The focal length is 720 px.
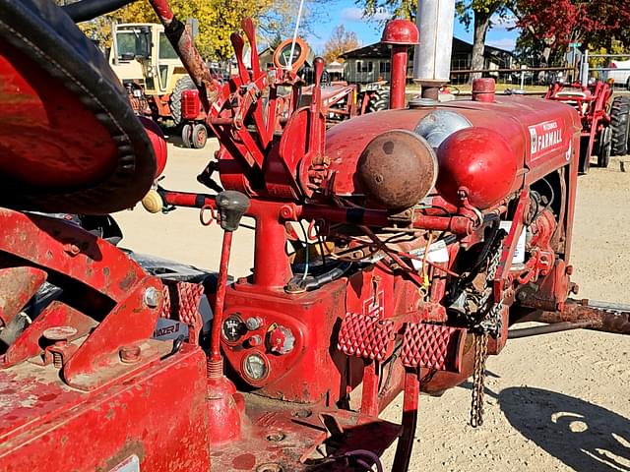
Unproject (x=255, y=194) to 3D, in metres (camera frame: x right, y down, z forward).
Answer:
(-0.20, -0.14, 2.42)

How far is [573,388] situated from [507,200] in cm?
160

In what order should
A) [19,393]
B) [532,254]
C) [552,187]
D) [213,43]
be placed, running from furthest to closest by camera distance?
[213,43]
[552,187]
[532,254]
[19,393]

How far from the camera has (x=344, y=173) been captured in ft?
9.30

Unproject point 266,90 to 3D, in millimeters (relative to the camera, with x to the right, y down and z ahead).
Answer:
(-152, -452, 2234)

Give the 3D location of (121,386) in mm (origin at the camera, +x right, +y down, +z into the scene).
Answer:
(-363, 284, 1349)

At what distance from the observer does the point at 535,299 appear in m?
3.76

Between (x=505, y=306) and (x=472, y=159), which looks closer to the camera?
(x=472, y=159)

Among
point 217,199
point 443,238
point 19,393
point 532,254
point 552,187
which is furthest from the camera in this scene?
point 552,187

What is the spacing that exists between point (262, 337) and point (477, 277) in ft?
4.15

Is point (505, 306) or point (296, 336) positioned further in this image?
point (505, 306)

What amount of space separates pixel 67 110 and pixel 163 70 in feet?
51.3

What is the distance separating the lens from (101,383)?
1340 millimetres

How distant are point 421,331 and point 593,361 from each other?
2748 millimetres

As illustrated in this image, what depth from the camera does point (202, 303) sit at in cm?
277

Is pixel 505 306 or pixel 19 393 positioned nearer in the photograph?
pixel 19 393

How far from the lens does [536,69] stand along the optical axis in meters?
7.31

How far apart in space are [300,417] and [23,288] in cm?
123

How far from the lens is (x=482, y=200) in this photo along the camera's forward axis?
2.18 metres

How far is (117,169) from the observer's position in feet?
3.51

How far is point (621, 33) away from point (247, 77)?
29.7 meters

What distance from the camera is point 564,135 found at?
432 cm

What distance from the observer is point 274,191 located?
7.72ft
